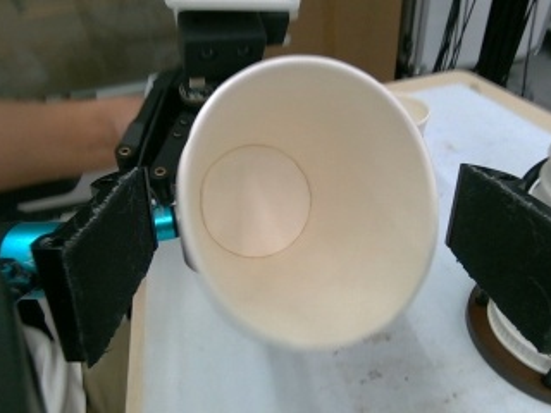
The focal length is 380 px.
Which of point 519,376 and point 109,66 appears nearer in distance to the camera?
point 519,376

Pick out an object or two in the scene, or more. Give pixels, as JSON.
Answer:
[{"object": "cup", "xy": [303, 197]}]

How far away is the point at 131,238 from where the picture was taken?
89 millimetres

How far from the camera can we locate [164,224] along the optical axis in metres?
0.123

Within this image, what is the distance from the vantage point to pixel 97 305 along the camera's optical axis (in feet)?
0.243

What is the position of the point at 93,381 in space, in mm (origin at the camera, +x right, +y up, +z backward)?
(-186, -179, -378)

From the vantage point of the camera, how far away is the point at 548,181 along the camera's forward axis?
19.5 centimetres

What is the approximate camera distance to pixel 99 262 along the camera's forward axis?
0.244 feet

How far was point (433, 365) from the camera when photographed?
0.261 meters

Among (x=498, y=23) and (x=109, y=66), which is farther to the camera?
(x=109, y=66)

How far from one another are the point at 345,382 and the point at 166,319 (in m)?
0.154

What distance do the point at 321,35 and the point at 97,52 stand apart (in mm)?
1530

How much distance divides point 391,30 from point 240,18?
1958 millimetres

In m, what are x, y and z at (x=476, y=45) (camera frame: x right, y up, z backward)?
(0.723, 0.582, -1.348)

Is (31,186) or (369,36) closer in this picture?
(31,186)

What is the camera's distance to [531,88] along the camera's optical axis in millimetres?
2067

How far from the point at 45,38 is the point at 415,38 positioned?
7.048 ft

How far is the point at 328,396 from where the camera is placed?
25.2 cm
